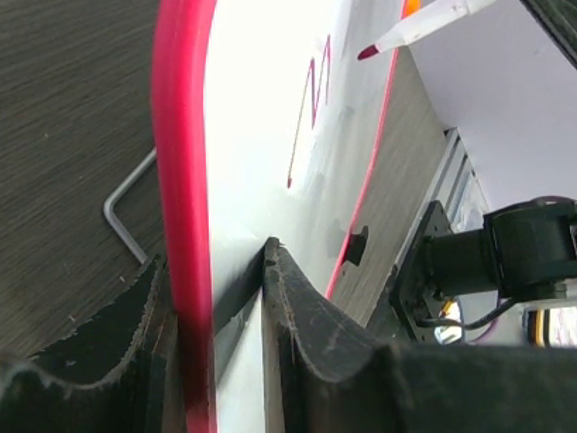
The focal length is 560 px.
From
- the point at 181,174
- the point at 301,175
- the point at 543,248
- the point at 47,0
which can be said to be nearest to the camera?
the point at 181,174

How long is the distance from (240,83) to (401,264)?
48.2cm

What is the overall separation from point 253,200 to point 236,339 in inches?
1.45

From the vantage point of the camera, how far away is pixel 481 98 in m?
0.779

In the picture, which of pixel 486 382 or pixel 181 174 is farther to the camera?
pixel 181 174

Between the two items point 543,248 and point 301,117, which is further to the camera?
point 543,248

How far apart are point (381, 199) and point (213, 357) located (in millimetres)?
458

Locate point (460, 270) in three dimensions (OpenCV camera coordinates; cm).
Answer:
(16.5, 5.1, 55.7)

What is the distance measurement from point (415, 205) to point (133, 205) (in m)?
0.411

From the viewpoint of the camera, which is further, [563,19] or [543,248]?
[543,248]

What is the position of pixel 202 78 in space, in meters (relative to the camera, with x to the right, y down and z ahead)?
(-0.012, -0.020, 0.077)

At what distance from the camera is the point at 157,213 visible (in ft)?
0.972

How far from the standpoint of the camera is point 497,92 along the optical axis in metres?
0.770

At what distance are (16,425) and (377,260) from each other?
1.621ft

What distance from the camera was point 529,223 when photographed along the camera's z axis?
0.508m

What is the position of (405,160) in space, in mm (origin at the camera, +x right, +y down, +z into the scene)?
(130, -64, 637)

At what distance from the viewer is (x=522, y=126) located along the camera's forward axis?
0.781 meters

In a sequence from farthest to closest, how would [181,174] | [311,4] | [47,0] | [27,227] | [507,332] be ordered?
[507,332], [47,0], [27,227], [311,4], [181,174]

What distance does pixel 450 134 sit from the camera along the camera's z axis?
0.807 meters

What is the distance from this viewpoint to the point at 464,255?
0.554 m

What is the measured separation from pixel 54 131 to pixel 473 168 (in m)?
0.712

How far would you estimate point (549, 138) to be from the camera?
2.546 feet

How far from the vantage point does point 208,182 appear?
0.292 ft
